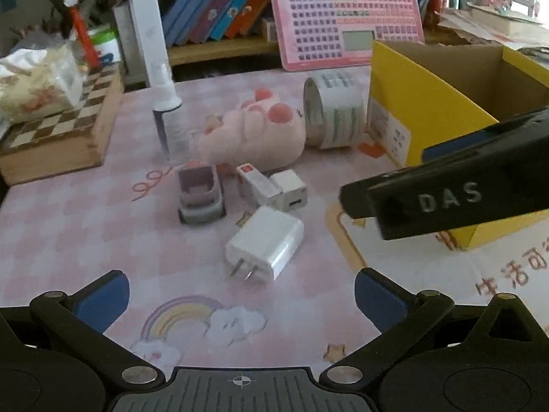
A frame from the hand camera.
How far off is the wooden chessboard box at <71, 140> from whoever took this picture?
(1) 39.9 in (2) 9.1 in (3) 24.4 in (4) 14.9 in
4
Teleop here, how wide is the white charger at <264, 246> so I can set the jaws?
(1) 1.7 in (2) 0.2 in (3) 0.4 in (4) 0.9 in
1
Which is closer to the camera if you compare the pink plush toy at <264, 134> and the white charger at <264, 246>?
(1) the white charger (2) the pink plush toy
1
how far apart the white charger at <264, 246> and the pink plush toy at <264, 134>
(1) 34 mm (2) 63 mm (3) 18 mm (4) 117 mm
4
